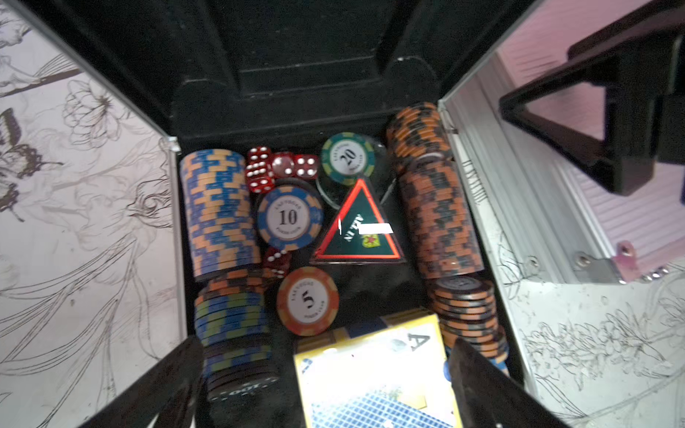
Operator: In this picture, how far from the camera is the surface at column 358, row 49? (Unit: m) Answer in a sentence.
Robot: The distance between the lens and the surface at column 358, row 49 is 0.155 m.
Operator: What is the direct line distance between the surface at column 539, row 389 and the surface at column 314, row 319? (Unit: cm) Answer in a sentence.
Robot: The Euclidean distance from the surface at column 539, row 389 to the surface at column 314, row 319 measures 18.1 cm.
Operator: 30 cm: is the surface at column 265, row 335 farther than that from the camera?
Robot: no
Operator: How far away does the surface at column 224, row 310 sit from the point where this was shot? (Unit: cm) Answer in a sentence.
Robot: The estimated depth of the surface at column 224, row 310 from the camera is 13.0 cm.
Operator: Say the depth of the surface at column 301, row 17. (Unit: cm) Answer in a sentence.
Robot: The camera sees the surface at column 301, row 17 at a depth of 12.3 cm.
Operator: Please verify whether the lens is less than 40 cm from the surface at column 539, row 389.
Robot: yes
